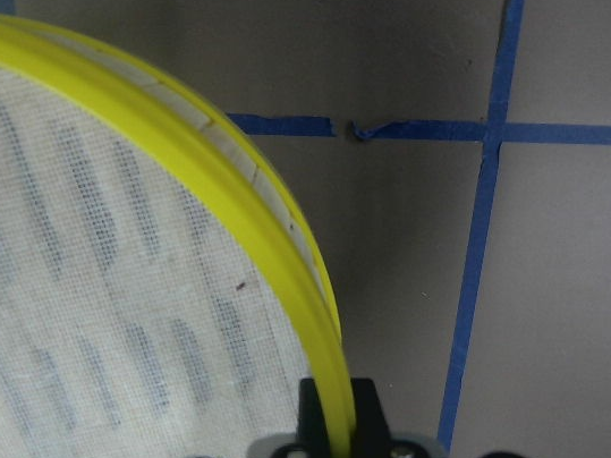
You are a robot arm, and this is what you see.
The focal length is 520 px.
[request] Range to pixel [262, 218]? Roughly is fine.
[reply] 0.11 m
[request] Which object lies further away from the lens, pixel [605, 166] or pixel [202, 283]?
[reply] pixel [605, 166]
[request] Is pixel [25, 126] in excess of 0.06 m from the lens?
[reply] yes
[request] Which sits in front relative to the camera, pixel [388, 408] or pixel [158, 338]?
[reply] pixel [158, 338]
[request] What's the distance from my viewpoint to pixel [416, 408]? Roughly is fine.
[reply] 0.33 m
